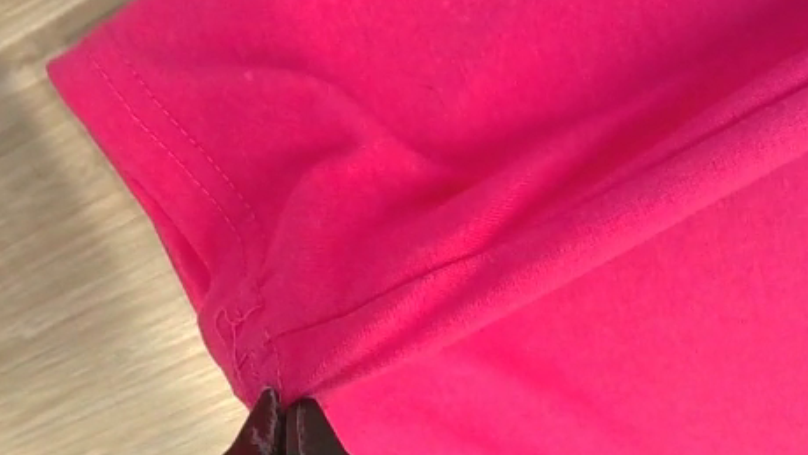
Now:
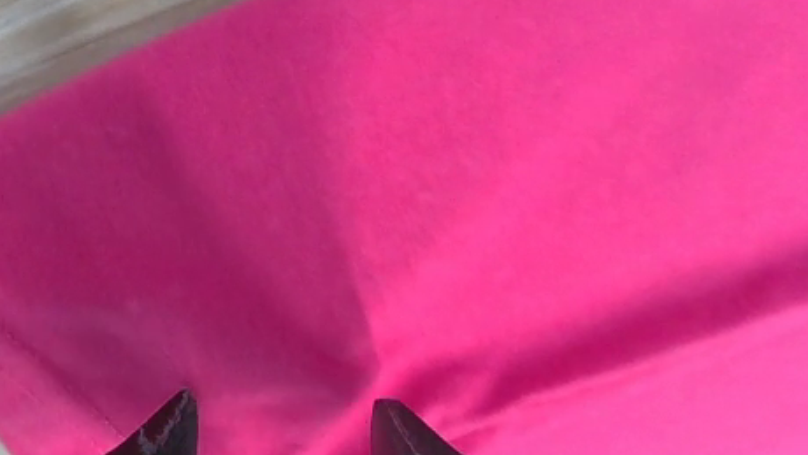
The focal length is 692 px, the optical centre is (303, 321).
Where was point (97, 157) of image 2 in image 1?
[239, 22]
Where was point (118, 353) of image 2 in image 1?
[255, 183]
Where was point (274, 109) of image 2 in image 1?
out of view
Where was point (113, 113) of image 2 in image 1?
out of view
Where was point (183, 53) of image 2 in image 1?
out of view
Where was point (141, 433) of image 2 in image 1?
on the gripper
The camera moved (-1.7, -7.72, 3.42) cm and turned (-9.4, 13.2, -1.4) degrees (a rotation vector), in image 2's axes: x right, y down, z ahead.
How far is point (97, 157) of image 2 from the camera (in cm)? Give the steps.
Match in image 1: (239, 22)
Lens distortion: small
Corrected for the turn = (239, 22) rotated by (9.4, -13.2, 1.4) degrees = (67, -149)
Parallax in y = -149 - 157 = -306 px
Pixels from centre = -149 - 321 = -470 px
Depth = (focal length * move down - pixels from centre * move ahead) / parallax = (692 * (-7.72) - (-470) * 3.42) / (-306) = (-5342.24 - (-1607.4)) / (-306) = -3734.84 / (-306) = 12.2 cm
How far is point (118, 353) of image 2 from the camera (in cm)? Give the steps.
Match in image 1: (255, 183)
Lens distortion: small
Corrected for the turn = (255, 183) rotated by (9.4, -13.2, 1.4) degrees = (87, 47)
Parallax in y = 47 - 353 = -306 px
Pixels from centre = 47 - 321 = -274 px
Depth = (focal length * move down - pixels from centre * move ahead) / parallax = (692 * (-7.72) - (-274) * 3.42) / (-306) = (-5342.24 - (-937.08)) / (-306) = -4405.16 / (-306) = 14.4 cm
